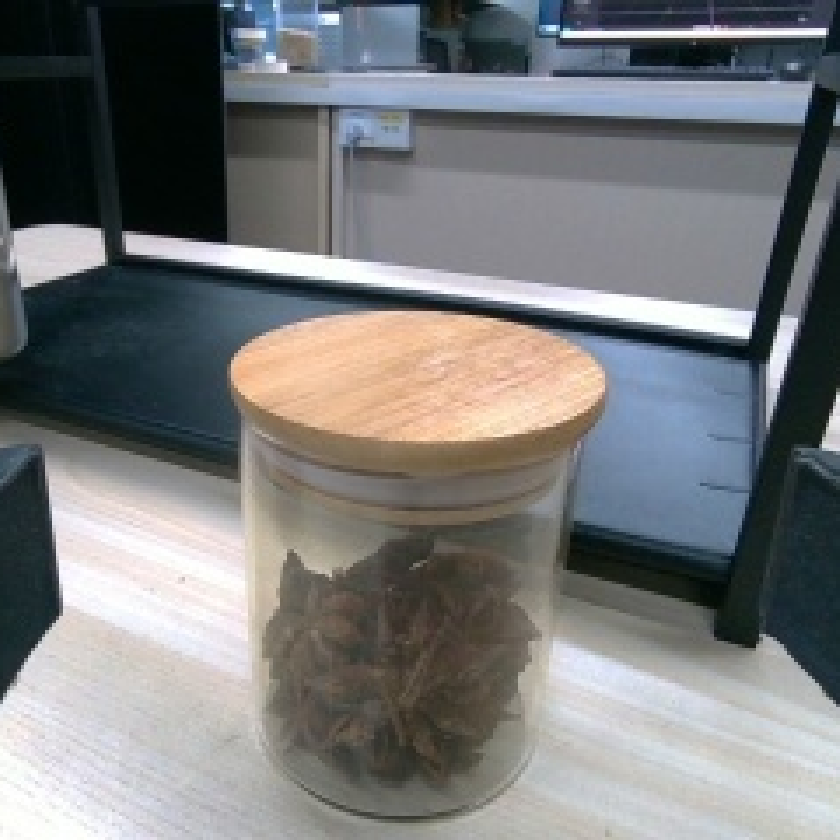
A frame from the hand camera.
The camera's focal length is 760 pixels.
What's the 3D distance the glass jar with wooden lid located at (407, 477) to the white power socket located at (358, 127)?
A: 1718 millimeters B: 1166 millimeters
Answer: A
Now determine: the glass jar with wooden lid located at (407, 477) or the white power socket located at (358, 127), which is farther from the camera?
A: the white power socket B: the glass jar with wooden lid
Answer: A
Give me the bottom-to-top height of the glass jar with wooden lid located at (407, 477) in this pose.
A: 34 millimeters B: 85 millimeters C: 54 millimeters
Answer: B
